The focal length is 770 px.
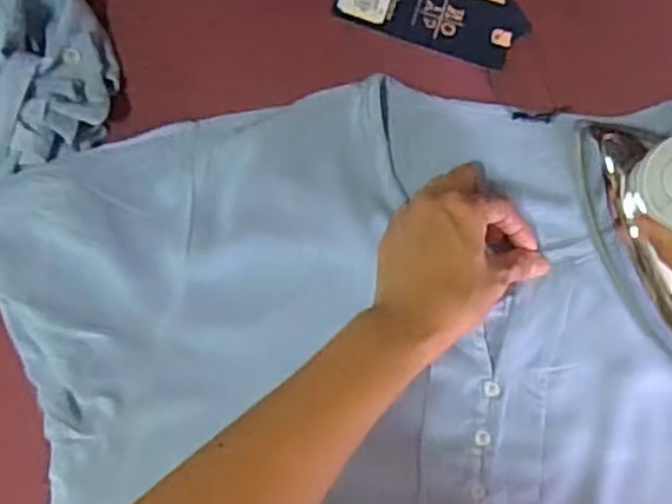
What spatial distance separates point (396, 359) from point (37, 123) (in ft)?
0.917

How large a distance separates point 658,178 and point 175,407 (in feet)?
1.104

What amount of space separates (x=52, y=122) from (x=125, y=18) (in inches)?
3.33

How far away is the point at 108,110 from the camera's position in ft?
1.740

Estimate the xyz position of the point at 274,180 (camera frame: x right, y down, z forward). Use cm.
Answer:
(-3.8, -4.7, 52.5)

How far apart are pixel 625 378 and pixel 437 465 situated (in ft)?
0.458

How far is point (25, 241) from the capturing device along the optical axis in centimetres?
52.9

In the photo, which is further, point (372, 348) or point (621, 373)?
point (621, 373)

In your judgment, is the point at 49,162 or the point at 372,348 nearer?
the point at 372,348

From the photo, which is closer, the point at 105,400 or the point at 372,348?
the point at 372,348

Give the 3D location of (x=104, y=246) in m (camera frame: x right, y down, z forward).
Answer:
(-0.145, -0.003, 0.532)

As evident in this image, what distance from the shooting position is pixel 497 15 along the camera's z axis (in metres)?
0.518

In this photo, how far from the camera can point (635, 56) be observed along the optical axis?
0.542 meters

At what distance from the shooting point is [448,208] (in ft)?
1.484

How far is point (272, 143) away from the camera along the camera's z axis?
1.721ft

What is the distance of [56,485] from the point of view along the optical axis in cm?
53.8

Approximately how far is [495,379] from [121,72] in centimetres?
31.8

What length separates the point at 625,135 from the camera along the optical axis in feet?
1.595

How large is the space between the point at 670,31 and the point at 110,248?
1.363 feet

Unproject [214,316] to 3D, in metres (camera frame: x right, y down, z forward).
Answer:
(-0.077, 0.043, 0.532)

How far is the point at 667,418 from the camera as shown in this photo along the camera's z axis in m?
0.492
